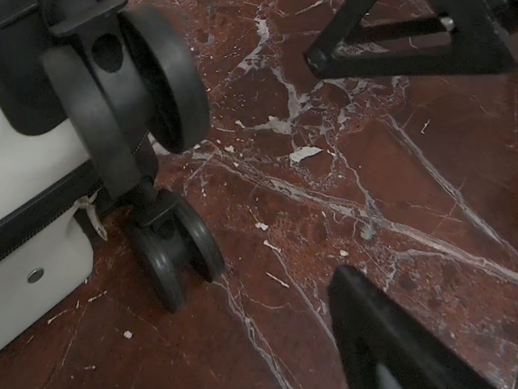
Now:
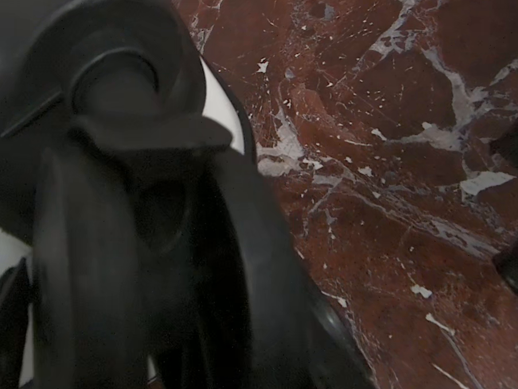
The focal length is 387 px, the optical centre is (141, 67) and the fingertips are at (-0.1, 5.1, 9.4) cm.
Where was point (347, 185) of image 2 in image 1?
[217, 158]
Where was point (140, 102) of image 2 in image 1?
[92, 5]
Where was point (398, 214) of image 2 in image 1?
[250, 176]
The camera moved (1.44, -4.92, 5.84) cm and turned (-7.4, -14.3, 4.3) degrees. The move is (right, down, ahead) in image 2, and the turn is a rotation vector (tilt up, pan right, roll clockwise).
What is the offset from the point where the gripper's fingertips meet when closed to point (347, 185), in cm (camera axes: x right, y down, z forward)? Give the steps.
Match in image 1: (217, 158)
Lens distortion: small
Without the rotation = (217, 158) rotated by (7.4, 14.3, -4.3) degrees = (327, 102)
Shift in y = 102 − 185 = -83 px
Pixels from centre = 102 − 67 = 35 px
Depth = (focal length × move down − pixels from centre × move ahead) ÷ shift = (387 × (-4.92) − 35 × 5.84) ÷ (-83) = (-1904.04 − 204.4) ÷ (-83) = -2108.44 ÷ (-83) = 25.4 cm
Right of the camera ≈ 13.6 cm
Down from the camera ≈ 7.2 cm
Offset = (right, down, depth) − fingertips = (13.6, 7.2, 25.4) − (-0.1, 5.1, 9.4) = (13.7, 2.1, 16.0) cm
Would the fingertips close on that exact spot? no
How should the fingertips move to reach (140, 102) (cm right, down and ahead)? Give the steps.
Match in image 1: (92, 5)
Lens distortion: small
Without the rotation = (92, 5) rotated by (7.4, 14.3, -4.3) degrees = (183, -47)
Shift in y = -47 − 102 = -149 px
Pixels from centre = -47 − 67 = -114 px
Depth = (focal length × move down − pixels from centre × move ahead) ÷ shift = (387 × (-4.92) − (-114) × 5.84) ÷ (-149) = (-1904.04 − (-665.76)) ÷ (-149) = -1238.28 ÷ (-149) = 8.3 cm
Right of the camera = (x − centre x) × depth ÷ focal length = (140 − 141) × 8.3 ÷ 387 = 0.0 cm
Down from the camera = (y − centre y) × depth ÷ focal length = (102 − 67) × 8.3 ÷ 387 = 0.8 cm
Offset = (right, down, depth) − fingertips = (0.0, 0.8, 8.3) − (-0.1, 5.1, 9.4) = (0.1, -4.3, -1.1) cm
Would the fingertips close on that exact spot? no
